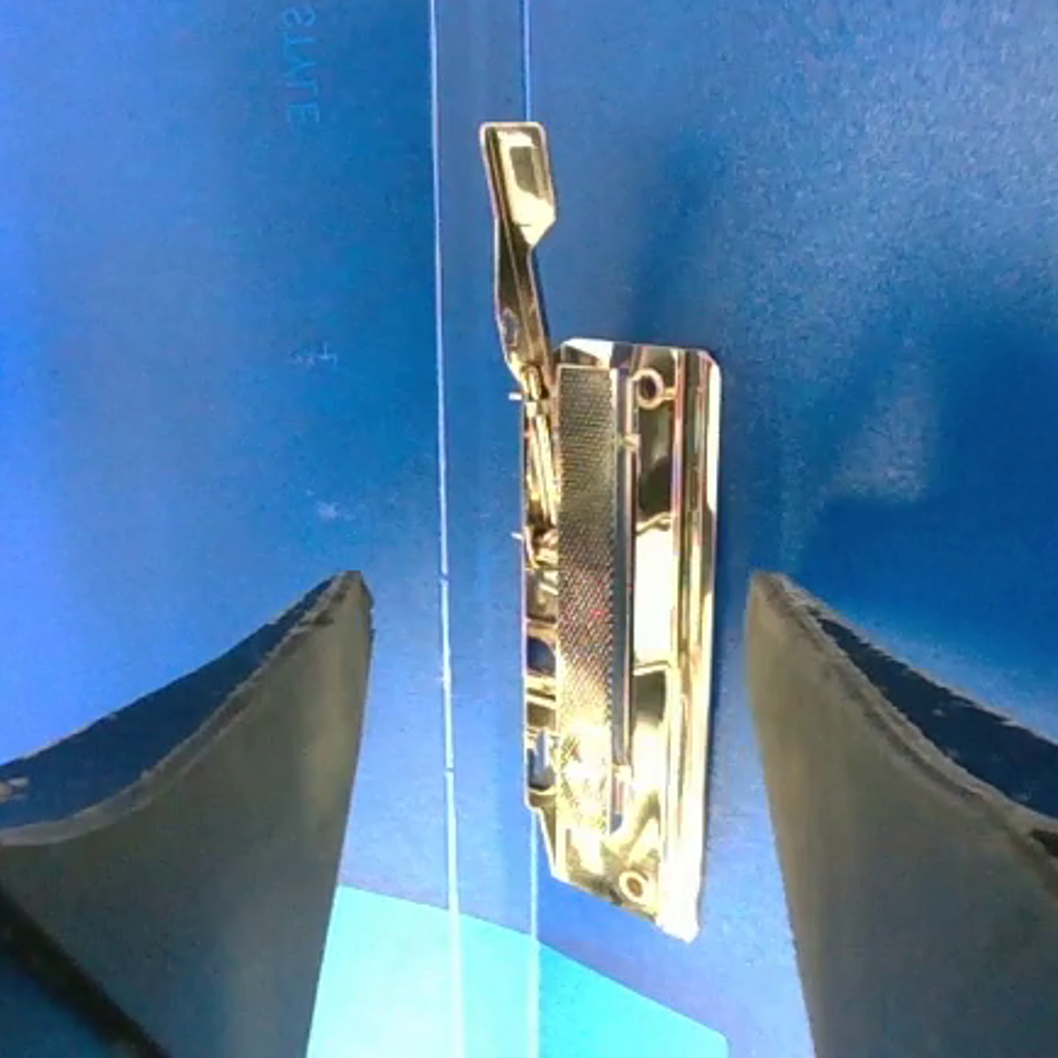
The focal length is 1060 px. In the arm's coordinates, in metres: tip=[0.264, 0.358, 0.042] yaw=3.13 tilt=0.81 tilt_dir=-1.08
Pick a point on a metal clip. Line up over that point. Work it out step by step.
Metal clip: pixel (617, 398)
Spot straight below the gripper: (598, 573)
Offset right in the picture ≈ 0.004 m
Offset up in the picture ≈ 0.027 m
Picture right, in the arm's axes = (cos(yaw), sin(yaw)) = (cos(3.13), sin(3.13)) = (-1.000, 0.012)
Picture up, in the arm's axes = (-sin(yaw), cos(yaw)) = (-0.012, -1.000)
Move = offset right × picture right + offset up × picture up = 0.004 × (-1.000, 0.012) + 0.027 × (-0.012, -1.000) = (-0.004, -0.027) m
Target = tip + move = (0.264, 0.358) + (-0.004, -0.027) = (0.260, 0.331) m
Distance to move = √((-0.004)² + (-0.027)²) = 0.027 m
Already lined up (within 0.02 m)? 0.027 ≥ 0.02, so no
